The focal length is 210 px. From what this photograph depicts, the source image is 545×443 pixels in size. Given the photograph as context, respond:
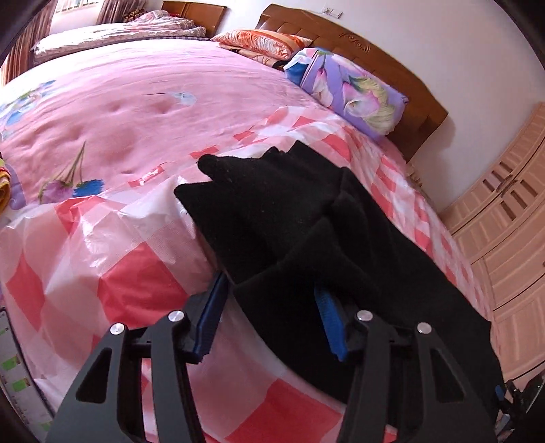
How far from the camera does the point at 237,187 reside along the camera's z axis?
0.126m

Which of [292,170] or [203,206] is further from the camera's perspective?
[292,170]

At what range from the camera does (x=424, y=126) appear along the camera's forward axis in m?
1.195

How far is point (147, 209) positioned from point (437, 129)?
1.996 m

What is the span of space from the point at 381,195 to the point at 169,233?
1.072 feet

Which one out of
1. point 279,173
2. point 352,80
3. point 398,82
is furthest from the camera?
point 398,82

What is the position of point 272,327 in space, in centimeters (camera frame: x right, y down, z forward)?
(0.1, 6.0, 11.3)

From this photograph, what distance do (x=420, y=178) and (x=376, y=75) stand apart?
0.968 m

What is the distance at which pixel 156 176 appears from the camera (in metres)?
0.259

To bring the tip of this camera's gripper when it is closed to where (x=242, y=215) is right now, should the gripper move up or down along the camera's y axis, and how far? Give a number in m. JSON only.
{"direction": "up", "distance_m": 0.040}

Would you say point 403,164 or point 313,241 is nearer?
point 313,241

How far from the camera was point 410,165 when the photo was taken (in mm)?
1495

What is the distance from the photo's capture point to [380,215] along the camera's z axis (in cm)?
18.2

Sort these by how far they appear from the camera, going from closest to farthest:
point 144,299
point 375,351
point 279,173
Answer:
1. point 375,351
2. point 144,299
3. point 279,173

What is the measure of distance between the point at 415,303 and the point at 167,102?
1.807ft

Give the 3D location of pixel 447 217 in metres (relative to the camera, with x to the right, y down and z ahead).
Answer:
(1.567, -0.071, 1.399)

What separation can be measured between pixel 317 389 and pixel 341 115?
3.856 ft

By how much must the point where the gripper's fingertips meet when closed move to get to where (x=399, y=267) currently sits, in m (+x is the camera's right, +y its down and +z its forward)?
(0.125, 0.007, 0.045)

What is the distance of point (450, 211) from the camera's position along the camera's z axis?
4.602ft

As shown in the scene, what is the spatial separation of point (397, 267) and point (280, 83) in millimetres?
993

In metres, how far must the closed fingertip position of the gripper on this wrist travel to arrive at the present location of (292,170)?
0.081

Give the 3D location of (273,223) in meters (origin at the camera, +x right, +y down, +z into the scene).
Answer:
(0.001, -0.001, 0.121)

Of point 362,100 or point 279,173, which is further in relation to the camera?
point 362,100

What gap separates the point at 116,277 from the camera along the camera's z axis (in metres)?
0.084

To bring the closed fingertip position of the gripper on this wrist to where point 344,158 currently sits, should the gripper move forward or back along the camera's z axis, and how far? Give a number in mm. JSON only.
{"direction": "forward", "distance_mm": 165}

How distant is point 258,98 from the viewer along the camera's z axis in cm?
58.3

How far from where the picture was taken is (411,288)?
16.8 centimetres
